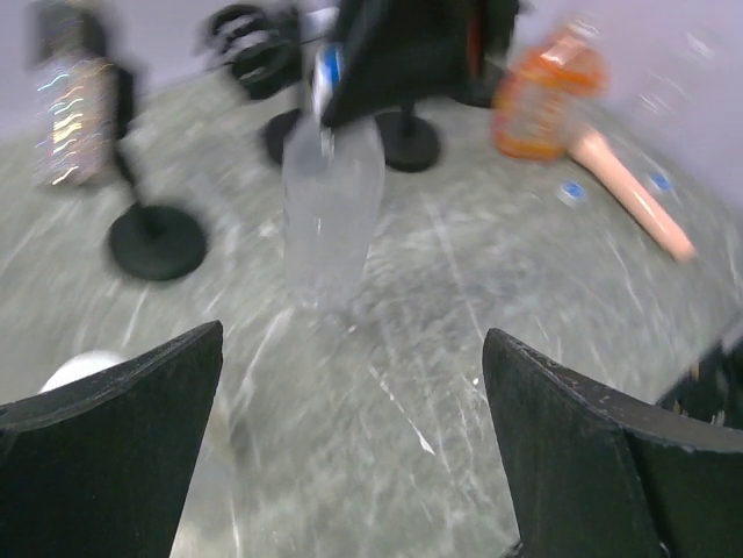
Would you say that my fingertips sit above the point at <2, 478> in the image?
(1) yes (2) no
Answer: 1
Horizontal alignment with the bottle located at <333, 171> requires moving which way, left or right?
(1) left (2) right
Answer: 1
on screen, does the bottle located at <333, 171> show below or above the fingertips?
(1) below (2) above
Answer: 2
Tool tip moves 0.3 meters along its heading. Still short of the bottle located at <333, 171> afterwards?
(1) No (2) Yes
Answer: 1
